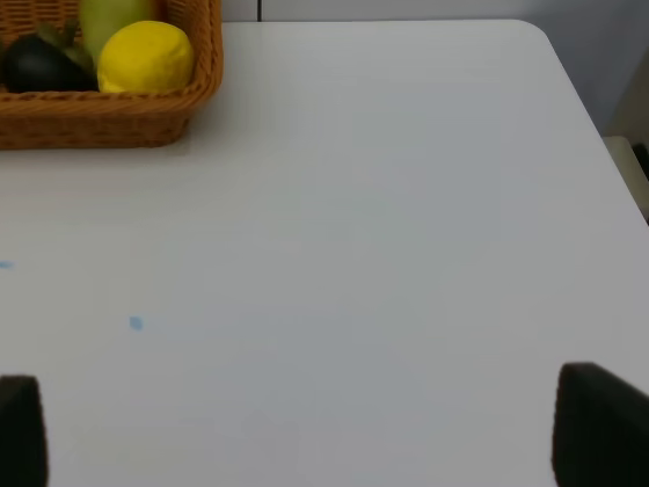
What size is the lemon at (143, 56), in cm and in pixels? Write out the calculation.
Real size ≈ 6.7 cm
Endpoints: (101, 56), (194, 56)
Size in pixels = 194 - 101 = 93 px
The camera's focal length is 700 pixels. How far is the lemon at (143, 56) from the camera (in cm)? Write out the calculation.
Depth = focal length · real size / size in pixels = 700 · 6.7 / 93 = 50.4 cm
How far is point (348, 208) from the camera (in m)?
0.508
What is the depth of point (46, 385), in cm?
40.4
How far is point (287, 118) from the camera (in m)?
0.575
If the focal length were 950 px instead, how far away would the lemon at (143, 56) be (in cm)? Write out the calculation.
Depth = focal length · real size / size in pixels = 950 · 6.7 / 93 = 68.4 cm
